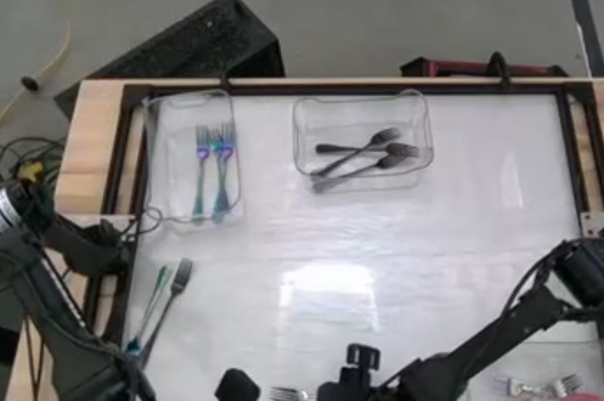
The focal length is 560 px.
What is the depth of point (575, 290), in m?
0.699
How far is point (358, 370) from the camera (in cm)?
85.5
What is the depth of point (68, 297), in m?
0.616
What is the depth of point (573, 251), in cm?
69.8
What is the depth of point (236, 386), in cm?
66.9
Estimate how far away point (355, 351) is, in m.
0.844
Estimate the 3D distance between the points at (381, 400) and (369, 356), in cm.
14.3
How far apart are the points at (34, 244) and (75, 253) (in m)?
0.263
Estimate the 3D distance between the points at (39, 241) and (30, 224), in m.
0.025
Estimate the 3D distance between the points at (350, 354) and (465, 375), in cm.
21.9
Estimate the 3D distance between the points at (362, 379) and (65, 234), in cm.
47.8
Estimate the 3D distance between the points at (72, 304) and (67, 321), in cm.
2.9
